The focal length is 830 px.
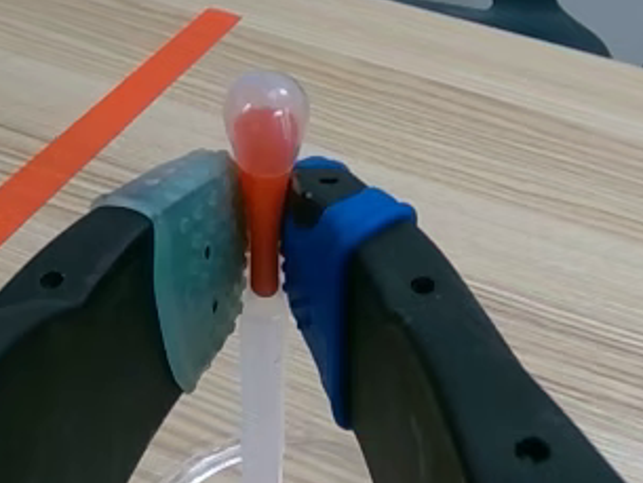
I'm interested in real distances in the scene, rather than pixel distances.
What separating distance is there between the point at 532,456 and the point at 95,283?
0.05 meters

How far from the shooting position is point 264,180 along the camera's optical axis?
0.12m

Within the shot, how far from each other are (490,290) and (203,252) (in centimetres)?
20.4

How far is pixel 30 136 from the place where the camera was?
1.100ft

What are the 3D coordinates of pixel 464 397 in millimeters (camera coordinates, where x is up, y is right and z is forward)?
(-13, 12, 71)

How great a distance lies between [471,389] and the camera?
72 millimetres

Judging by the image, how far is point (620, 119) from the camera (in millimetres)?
392

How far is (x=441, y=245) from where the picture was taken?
1.029ft

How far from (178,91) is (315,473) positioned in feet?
0.65

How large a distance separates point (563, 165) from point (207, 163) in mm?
276

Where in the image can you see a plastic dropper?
[260, 365]

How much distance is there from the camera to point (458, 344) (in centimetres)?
7.8

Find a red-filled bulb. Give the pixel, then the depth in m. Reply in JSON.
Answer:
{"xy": [266, 119], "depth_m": 0.112}

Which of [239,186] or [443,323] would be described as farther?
[239,186]

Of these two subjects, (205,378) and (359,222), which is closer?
(359,222)

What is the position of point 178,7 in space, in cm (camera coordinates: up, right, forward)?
(12.3, -7.6, 42.8)

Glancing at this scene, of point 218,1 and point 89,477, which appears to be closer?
point 89,477

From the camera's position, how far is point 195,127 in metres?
0.35

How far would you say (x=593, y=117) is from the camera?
1.284ft
